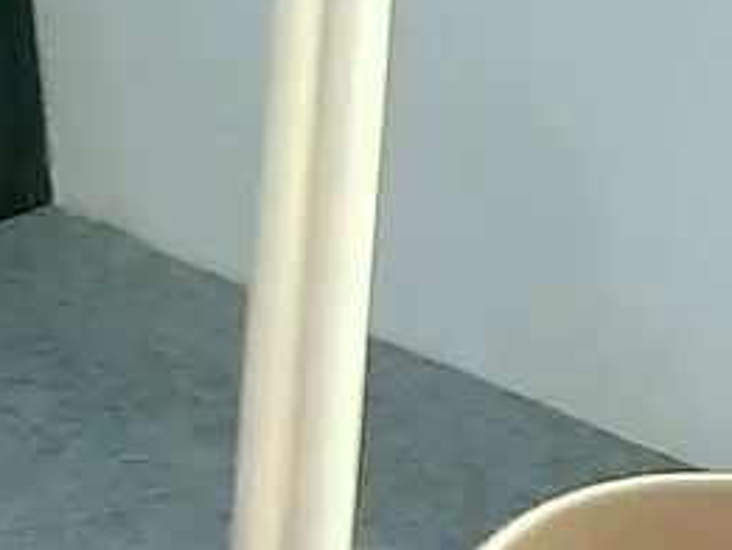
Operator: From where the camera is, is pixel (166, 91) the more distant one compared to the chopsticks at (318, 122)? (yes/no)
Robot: Yes
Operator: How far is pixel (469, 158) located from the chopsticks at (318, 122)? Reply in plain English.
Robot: The distance is about 45.5 cm.
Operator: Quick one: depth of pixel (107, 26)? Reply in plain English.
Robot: About 71.2 cm from the camera.
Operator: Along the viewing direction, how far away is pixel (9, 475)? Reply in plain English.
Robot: Looks like 50.6 cm.
